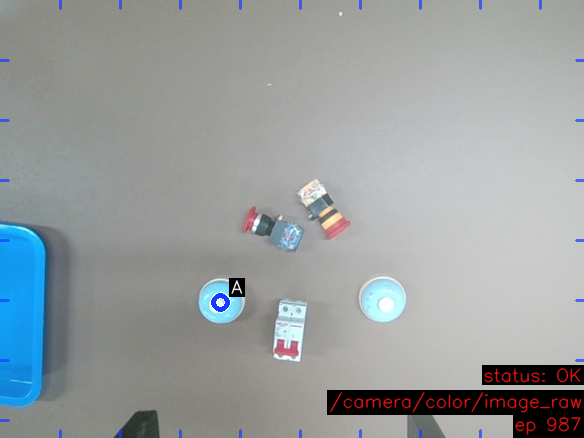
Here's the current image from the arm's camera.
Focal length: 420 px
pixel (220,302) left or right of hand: Left.
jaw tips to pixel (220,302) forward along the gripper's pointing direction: 39.1 cm.
